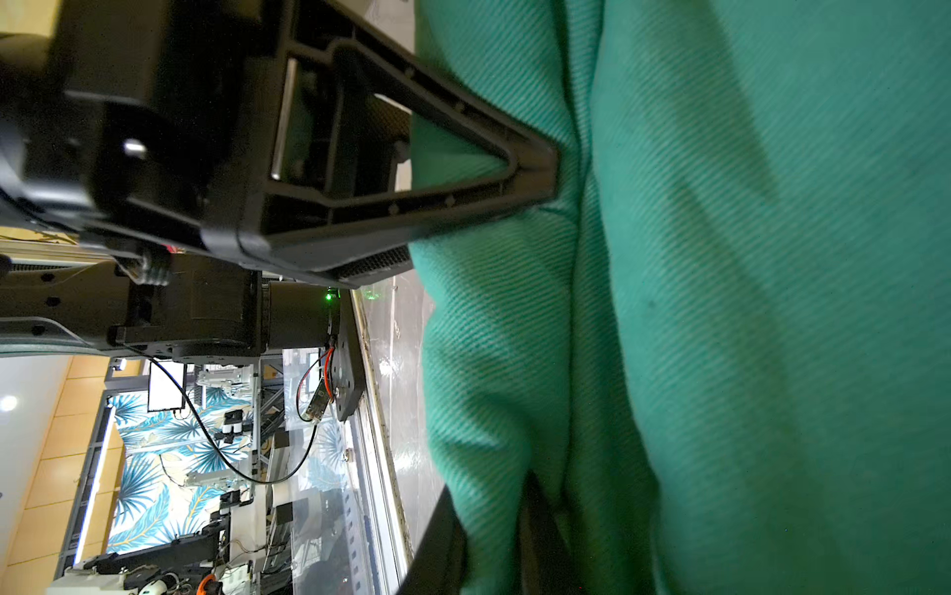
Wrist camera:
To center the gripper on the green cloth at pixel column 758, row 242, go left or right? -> Right.
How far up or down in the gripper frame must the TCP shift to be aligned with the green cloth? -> 71 millimetres up.
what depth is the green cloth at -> Approximately 56 millimetres.
